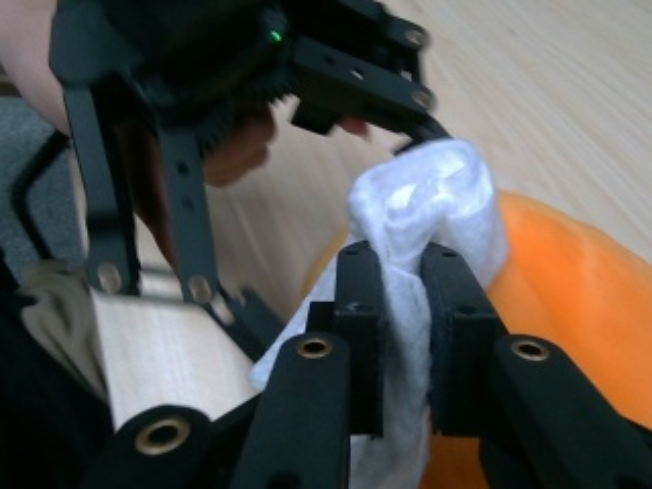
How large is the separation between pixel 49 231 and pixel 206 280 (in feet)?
3.626

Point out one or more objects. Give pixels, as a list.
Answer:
- white wet wipe (430,204)

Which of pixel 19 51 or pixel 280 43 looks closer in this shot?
pixel 280 43

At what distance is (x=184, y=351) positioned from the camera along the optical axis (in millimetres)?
207

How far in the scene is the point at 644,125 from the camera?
11.54 inches

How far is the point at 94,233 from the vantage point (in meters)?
0.115

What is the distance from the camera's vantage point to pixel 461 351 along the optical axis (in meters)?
0.069

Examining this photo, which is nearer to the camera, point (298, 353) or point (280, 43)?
point (298, 353)

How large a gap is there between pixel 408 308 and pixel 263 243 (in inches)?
6.37

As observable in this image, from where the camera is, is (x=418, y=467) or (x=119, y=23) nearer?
(x=418, y=467)

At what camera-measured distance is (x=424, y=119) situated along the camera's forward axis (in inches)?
5.72

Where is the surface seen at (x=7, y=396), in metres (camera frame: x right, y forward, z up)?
(-0.185, 0.267, -0.088)

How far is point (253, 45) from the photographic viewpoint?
12.2cm

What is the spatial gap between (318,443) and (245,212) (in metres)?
0.211

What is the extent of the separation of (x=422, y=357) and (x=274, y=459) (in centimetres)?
4.3

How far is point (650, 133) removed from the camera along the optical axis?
289mm

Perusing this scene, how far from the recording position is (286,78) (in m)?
0.135

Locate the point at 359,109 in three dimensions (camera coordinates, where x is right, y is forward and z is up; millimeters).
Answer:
(11, 146, 45)
